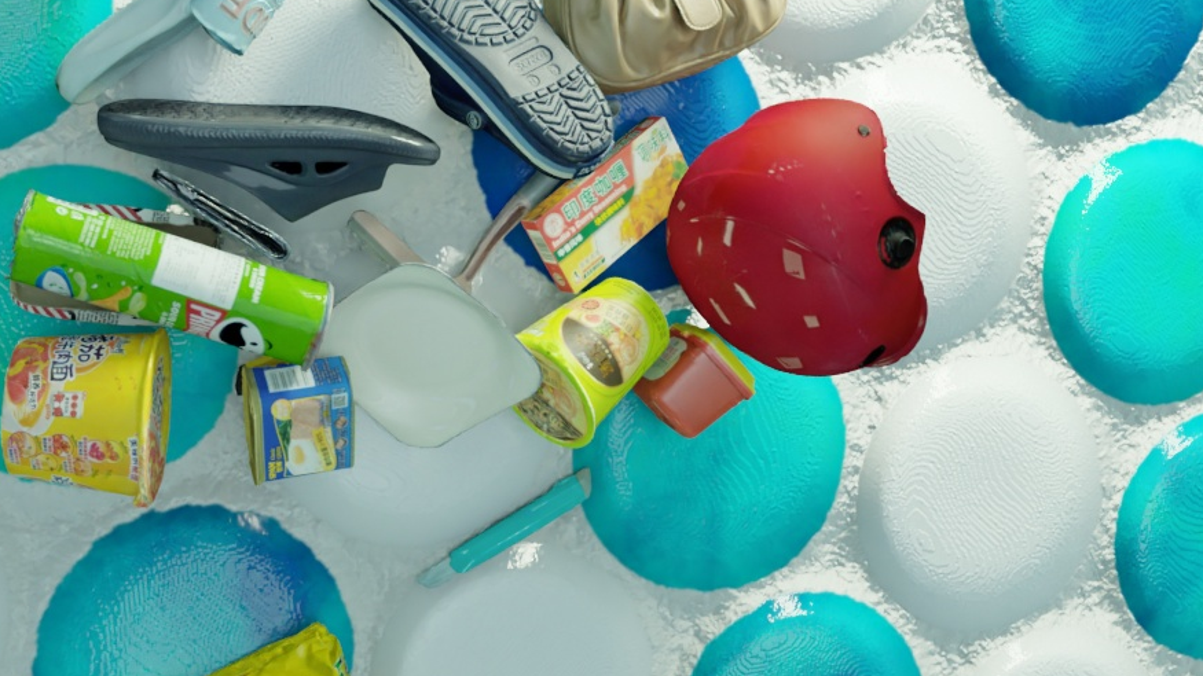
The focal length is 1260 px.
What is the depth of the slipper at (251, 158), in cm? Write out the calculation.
Opposite edges: (102, 136), (439, 151)
Physical span parallel to the image plane ≈ 26.9 cm
Span in pixels = √((439 − 102)² + (151 − 136)²) = 337 px
Distance = focal length × physical span / span in pixels = 1260 × 26.9 / 337 = 100.6 cm
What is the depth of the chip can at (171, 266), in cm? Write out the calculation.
Opposite edges: (14, 235), (324, 328)
Physical span parallel to the image plane ≈ 24.3 cm
Span in pixels = √((324 − 14)² + (328 − 235)²) = 324 px
Distance = focal length × physical span / span in pixels = 1260 × 24.3 / 324 = 94.5 cm
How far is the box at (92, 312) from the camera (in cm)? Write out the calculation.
Opposite edges: (11, 292), (219, 237)
Physical span parallel to the image plane ≈ 16.9 cm
Span in pixels = √((219 − 11)² + (292 − 237)²) = 215 px
Distance = focal length × physical span / span in pixels = 1260 × 16.9 / 215 = 99.0 cm
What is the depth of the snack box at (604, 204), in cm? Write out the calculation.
Opposite edges: (541, 261), (681, 149)
Physical span parallel to the image plane ≈ 15.3 cm
Span in pixels = √((681 − 541)² + (261 − 149)²) = 179 px
Distance = focal length × physical span / span in pixels = 1260 × 15.3 / 179 = 107.7 cm
